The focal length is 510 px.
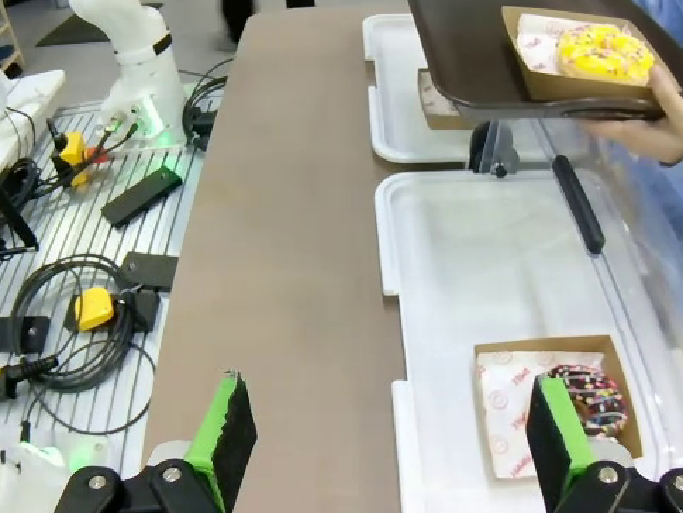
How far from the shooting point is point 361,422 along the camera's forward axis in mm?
453

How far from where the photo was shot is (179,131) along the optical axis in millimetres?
967

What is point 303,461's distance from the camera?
16.97 inches

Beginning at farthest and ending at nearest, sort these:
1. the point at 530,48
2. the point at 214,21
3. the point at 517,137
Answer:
the point at 214,21 > the point at 517,137 > the point at 530,48

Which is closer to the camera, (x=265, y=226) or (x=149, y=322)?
(x=265, y=226)

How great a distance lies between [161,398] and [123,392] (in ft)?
0.67

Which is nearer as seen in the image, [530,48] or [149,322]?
[530,48]

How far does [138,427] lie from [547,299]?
1.713 feet

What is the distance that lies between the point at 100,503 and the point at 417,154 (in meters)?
0.62

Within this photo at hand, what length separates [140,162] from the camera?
0.94 metres

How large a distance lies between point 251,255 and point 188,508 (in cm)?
50.8

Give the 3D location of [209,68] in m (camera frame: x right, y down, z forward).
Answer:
(-0.700, -0.977, 2.490)

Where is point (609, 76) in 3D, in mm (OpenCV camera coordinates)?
(226, -152, 373)

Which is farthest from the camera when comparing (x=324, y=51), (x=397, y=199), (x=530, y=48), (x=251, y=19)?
(x=251, y=19)

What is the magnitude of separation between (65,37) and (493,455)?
3871 millimetres

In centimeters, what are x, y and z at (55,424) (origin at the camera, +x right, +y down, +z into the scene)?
(-39.4, 23.2, 60.0)

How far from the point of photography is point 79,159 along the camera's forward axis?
0.88 metres

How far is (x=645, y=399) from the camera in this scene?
41.8 cm

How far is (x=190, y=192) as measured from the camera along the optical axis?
883mm

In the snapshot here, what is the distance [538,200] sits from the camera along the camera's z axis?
2.003 ft

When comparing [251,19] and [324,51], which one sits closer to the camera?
[324,51]

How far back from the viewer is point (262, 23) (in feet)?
3.29

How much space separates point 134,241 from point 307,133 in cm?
34.7
